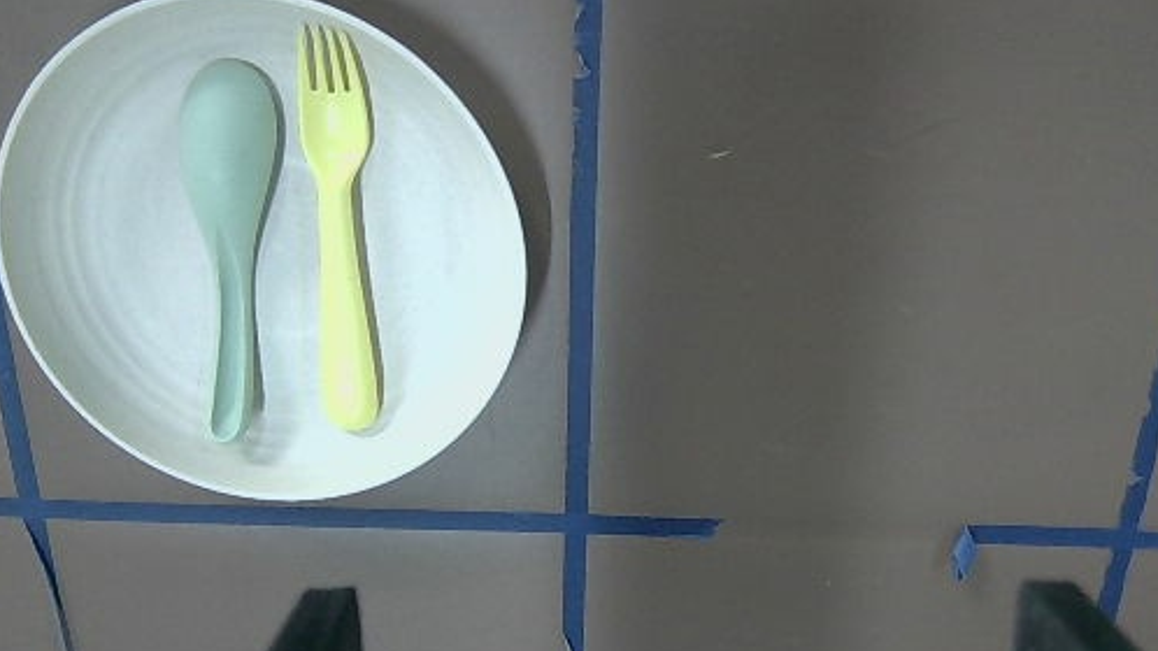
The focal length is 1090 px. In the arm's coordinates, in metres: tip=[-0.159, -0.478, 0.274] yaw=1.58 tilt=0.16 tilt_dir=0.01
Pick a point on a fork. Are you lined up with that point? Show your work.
Fork: pixel (333, 80)
Where the gripper would land: (651, 190)
Offset right in the image: about -0.116 m
Offset up in the image: about 0.044 m
Image right, in the arm's axes = (cos(yaw), sin(yaw)) = (cos(1.58), sin(1.58)) = (-0.009, 1.000)
Image up, in the arm's axes = (-sin(yaw), cos(yaw)) = (-1.000, -0.009)
Move = offset right * image right + offset up * image up = -0.116 * (-0.009, 1.000) + 0.044 * (-1.000, -0.009) = (-0.043, -0.116) m
Goal = tip + move = (-0.159, -0.478) + (-0.043, -0.116) = (-0.202, -0.594) m
Distance to move = sqrt((-0.043)^2 + (-0.116)^2) = 0.124 m
Lined up (within 0.02 m)? 0.124 >= 0.02, so no
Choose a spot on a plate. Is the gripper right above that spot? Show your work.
Plate: pixel (105, 268)
Where the gripper would land: (651, 190)
Offset right in the image: about -0.214 m
Offset up in the image: about -0.027 m
Image right, in the arm's axes = (cos(yaw), sin(yaw)) = (cos(1.58), sin(1.58)) = (-0.009, 1.000)
Image up, in the arm's axes = (-sin(yaw), cos(yaw)) = (-1.000, -0.009)
Move = offset right * image right + offset up * image up = -0.214 * (-0.009, 1.000) + (-0.027) * (-1.000, -0.009) = (0.029, -0.214) m
Goal = tip + move = (-0.159, -0.478) + (0.029, -0.214) = (-0.130, -0.692) m
Distance to move = sqrt(0.029^2 + (-0.214)^2) = 0.216 m
Lined up (within 0.02 m)? 0.216 >= 0.02, so no
